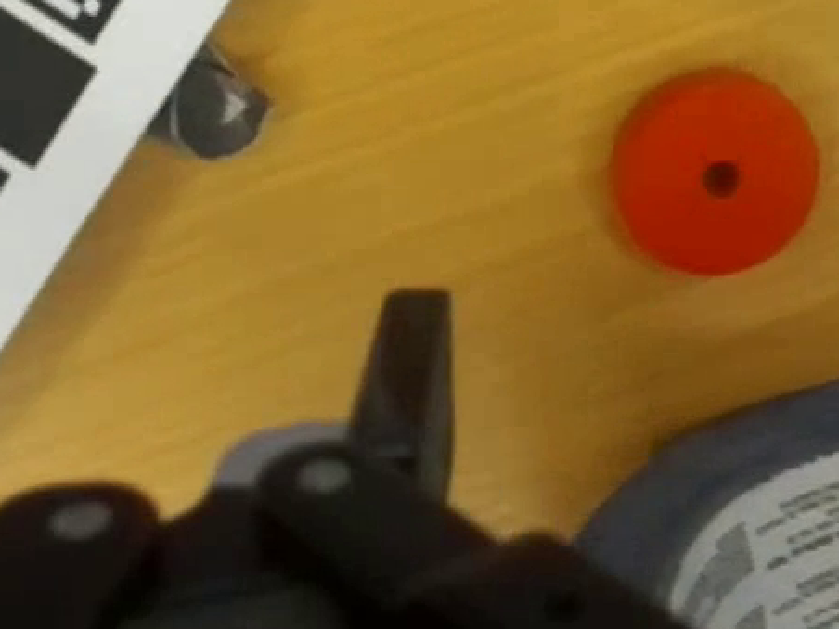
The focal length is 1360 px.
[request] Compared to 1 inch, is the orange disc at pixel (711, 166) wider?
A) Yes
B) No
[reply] A
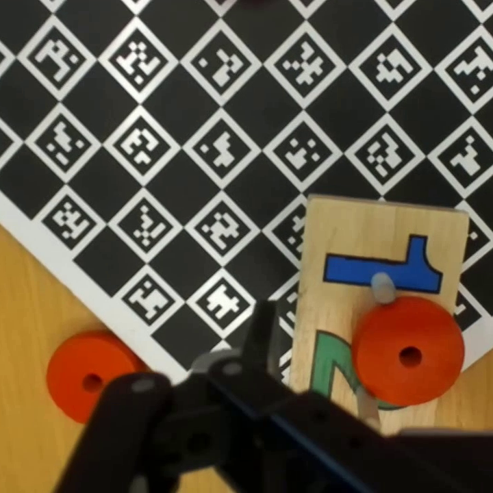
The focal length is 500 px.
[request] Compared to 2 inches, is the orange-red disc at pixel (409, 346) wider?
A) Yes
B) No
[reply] B
